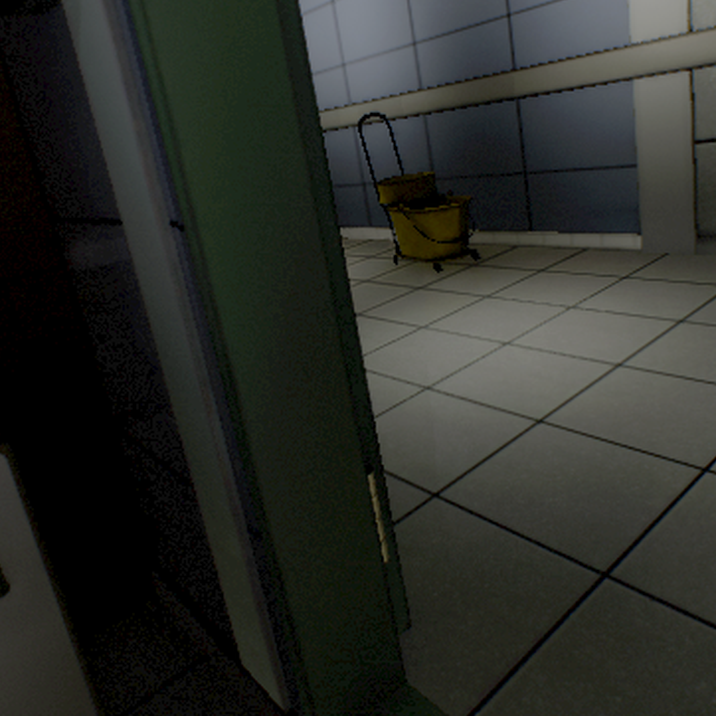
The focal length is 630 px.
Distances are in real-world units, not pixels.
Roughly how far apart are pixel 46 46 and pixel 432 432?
159 centimetres

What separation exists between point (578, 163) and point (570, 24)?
789 mm

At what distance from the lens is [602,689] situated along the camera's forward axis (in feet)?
3.98

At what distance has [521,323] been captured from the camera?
9.71 feet

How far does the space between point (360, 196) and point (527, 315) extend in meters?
2.75

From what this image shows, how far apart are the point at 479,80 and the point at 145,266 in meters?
3.68

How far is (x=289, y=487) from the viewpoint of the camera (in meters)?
0.99

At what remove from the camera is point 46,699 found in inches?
36.2

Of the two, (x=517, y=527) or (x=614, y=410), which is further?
(x=614, y=410)

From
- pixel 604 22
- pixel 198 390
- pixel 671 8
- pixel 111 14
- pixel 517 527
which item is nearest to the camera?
pixel 111 14

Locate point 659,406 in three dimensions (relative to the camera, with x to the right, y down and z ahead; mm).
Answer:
(953, 140, 2075)

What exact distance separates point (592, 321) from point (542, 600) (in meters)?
1.70

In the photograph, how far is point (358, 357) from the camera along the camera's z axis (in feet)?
3.76

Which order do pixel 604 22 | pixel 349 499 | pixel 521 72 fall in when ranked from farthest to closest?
pixel 521 72 > pixel 604 22 > pixel 349 499

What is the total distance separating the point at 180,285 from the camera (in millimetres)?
872

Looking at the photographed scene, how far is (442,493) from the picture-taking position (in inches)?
72.2

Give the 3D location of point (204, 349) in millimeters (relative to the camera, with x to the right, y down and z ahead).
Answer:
(-222, -17, 905)

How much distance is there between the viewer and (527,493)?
177 cm

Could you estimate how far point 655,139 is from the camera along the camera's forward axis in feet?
11.1

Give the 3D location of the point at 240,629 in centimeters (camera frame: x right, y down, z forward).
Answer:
(-22, 48, 119)

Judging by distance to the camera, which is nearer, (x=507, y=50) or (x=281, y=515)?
(x=281, y=515)

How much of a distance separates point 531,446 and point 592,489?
272 mm

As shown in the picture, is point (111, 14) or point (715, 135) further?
point (715, 135)
